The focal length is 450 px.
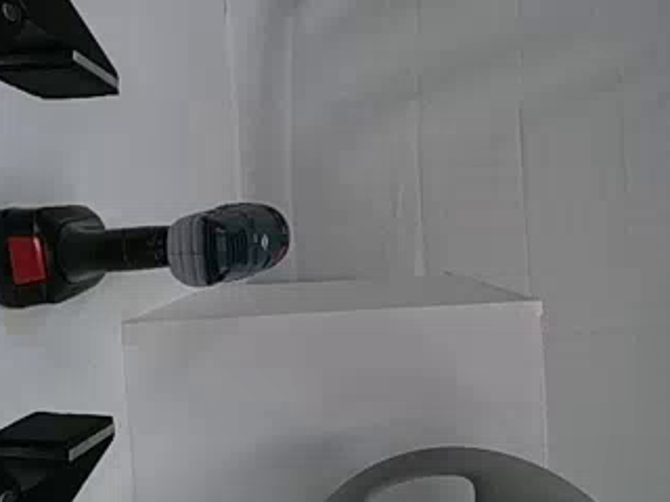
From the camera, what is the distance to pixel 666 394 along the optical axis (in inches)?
39.52

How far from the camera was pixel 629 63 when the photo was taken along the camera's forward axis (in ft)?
3.285

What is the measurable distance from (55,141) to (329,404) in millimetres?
326

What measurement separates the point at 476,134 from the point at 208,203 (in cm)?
60.5

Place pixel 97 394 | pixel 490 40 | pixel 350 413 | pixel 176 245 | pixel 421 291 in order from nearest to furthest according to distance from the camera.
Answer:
pixel 176 245 → pixel 97 394 → pixel 350 413 → pixel 421 291 → pixel 490 40

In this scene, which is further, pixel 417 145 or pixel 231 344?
pixel 417 145

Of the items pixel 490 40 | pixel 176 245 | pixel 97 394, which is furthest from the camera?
pixel 490 40

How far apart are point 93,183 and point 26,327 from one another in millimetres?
149

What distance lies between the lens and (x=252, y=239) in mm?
278

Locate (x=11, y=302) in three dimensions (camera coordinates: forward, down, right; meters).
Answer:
(0.279, 0.032, -0.203)

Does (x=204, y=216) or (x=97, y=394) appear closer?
(x=204, y=216)

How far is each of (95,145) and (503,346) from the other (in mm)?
421

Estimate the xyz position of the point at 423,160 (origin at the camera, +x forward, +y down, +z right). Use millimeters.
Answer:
(1000, -201, 196)

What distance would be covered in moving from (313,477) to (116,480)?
0.591 feet

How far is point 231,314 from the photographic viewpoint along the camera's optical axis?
17.85 inches

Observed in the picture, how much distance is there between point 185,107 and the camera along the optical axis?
667 mm

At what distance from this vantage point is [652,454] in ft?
3.291

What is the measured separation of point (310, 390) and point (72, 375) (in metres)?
0.204

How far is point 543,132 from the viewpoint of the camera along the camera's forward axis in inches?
39.39

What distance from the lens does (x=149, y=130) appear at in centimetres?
52.9

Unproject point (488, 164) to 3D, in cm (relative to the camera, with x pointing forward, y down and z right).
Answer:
(100.0, -19.1, 33.9)

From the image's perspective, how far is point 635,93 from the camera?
39.44 inches

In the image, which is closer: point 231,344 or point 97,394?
point 97,394
